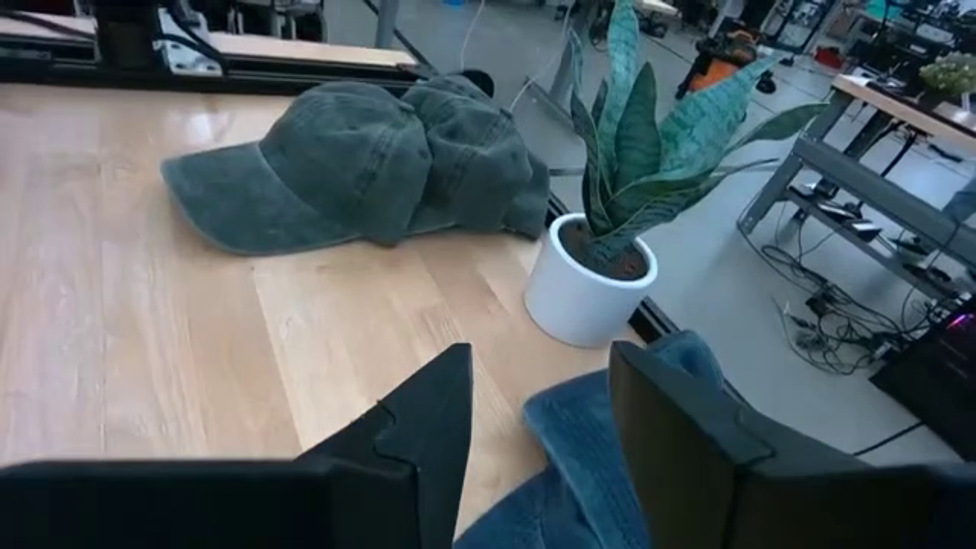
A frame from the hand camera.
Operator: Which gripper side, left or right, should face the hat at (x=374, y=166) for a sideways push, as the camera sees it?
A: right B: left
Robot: B: left
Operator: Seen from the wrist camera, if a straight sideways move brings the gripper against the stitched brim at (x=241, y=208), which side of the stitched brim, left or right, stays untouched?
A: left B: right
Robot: A: left
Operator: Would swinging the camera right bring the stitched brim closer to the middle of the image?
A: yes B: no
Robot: B: no
